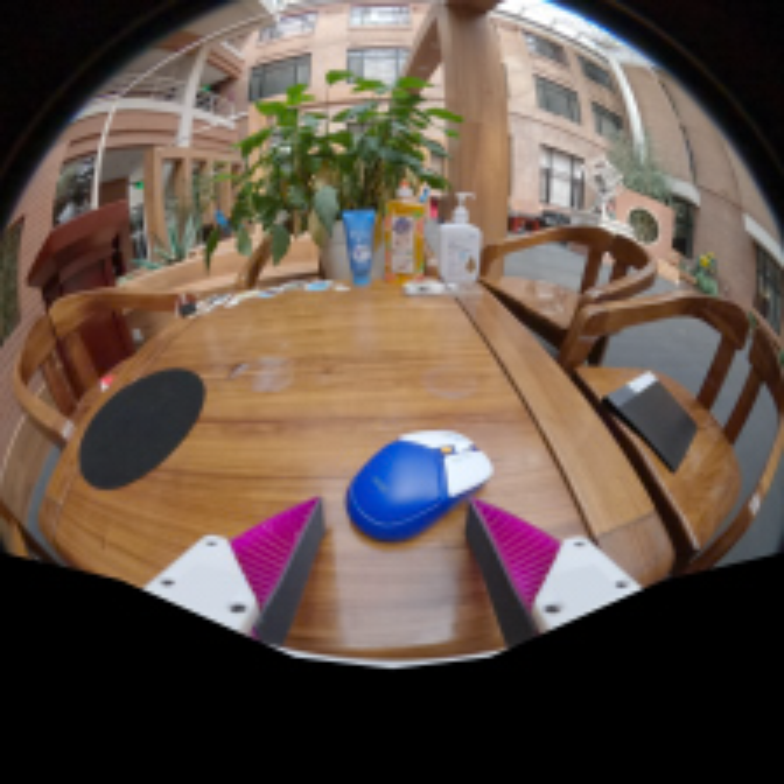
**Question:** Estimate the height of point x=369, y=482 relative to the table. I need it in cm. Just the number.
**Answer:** 3

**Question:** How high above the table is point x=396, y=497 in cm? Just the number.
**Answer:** 3

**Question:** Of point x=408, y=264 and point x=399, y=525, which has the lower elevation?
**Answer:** point x=399, y=525

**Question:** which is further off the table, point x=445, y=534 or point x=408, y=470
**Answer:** point x=408, y=470

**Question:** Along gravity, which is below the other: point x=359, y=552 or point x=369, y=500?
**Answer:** point x=359, y=552

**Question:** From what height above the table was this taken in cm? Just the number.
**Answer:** 19

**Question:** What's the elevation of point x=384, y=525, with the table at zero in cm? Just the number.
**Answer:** 2

